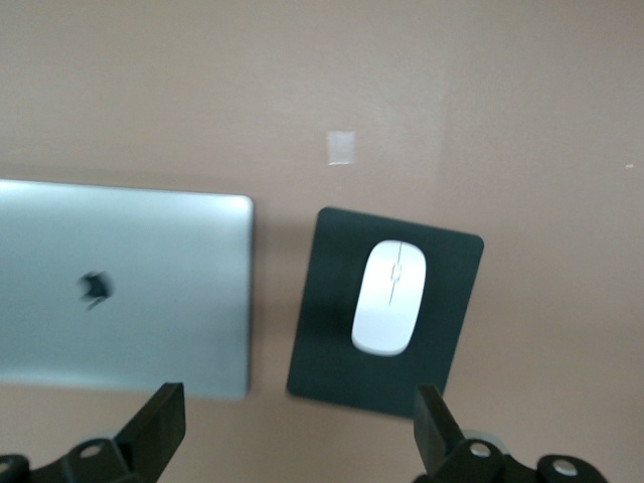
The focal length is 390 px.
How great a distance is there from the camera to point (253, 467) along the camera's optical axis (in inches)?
16.97

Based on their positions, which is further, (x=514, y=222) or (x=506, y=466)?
(x=514, y=222)

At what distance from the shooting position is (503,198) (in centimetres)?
36.6

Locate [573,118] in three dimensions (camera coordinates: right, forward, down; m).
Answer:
(0.224, 0.350, -0.116)

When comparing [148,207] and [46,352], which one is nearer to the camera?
[148,207]

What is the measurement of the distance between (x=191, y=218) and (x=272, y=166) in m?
0.091

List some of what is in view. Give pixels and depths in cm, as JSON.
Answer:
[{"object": "closed laptop", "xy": [121, 293], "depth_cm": 38.3}]

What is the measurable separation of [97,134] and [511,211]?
0.401 meters

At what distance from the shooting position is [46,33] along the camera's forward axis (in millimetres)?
354

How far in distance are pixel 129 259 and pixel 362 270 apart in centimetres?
22.7

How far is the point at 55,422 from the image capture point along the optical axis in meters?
0.430

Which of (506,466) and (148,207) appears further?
(148,207)

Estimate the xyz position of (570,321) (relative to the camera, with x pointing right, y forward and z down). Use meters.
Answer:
(0.244, 0.386, 0.075)

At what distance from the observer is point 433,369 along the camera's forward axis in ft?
1.314

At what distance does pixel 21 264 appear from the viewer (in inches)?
15.01

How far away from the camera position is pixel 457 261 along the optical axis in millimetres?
379

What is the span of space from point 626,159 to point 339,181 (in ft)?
0.866

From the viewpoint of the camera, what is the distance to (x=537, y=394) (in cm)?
40.2
